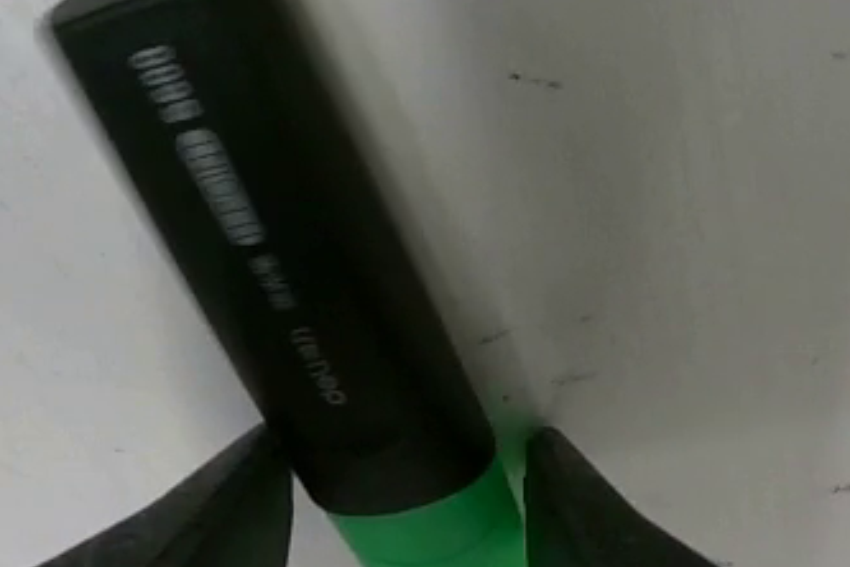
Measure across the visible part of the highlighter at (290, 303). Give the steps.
Actual span ~ 2.5 cm
Endpoints: (218, 337), (405, 250)
Apparent span = sqrt((405 - 218)**2 + (337 - 250)**2) = 206 px
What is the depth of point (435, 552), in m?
0.142
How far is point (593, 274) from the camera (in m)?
0.126
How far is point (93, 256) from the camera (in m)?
0.128
